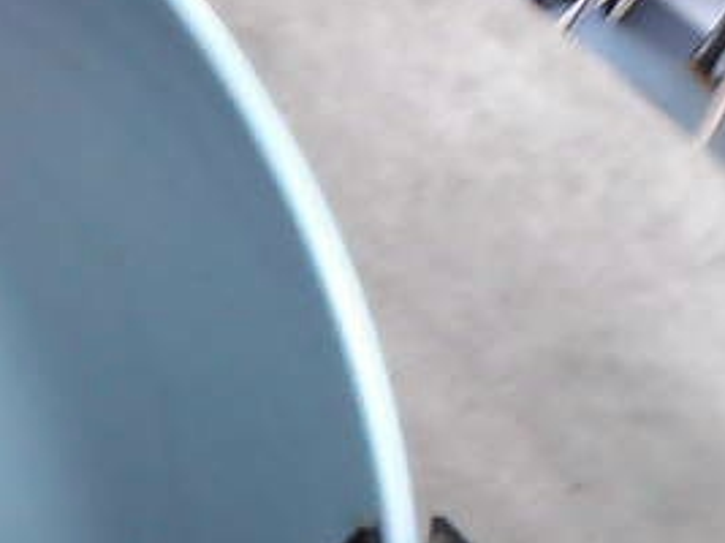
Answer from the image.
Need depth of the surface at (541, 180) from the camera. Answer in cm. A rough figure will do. About 65 centimetres
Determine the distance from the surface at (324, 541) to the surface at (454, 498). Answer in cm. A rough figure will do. About 30 centimetres
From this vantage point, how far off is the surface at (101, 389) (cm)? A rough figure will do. About 16 centimetres
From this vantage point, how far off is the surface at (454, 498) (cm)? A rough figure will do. About 44 centimetres
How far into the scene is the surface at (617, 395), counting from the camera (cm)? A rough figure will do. About 54 centimetres
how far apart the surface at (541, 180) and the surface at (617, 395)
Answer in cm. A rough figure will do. About 15 centimetres
